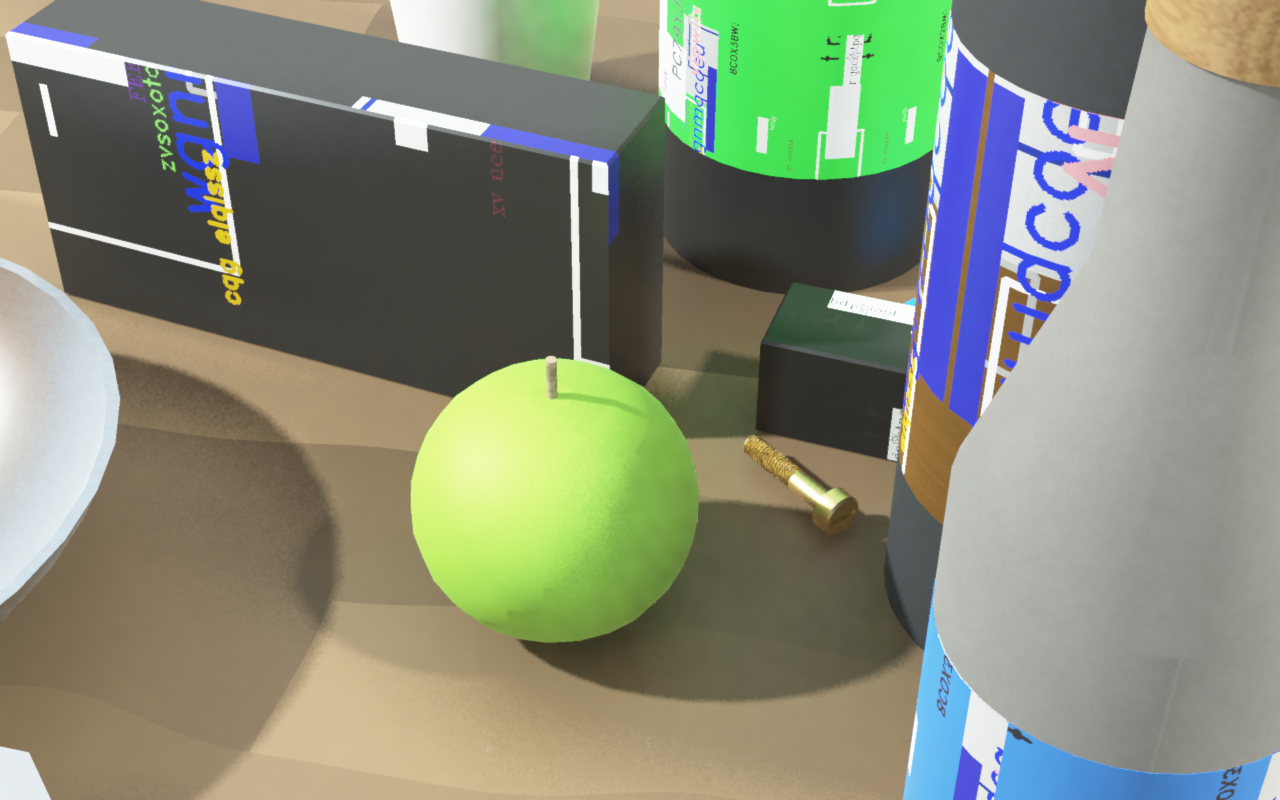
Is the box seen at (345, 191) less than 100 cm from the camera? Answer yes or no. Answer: yes
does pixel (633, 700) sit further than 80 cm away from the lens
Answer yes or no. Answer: no
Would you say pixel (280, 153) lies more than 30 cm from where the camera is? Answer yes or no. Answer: yes
